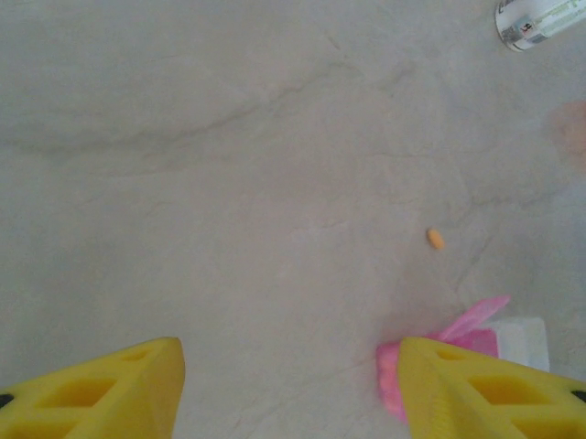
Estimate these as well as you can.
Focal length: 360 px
Toward the small oval tan pill: must the bottle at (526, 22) shift left or right in the frame? Left
Down or up in the picture: which way must the small oval tan pill go to end up at the bottle? Up
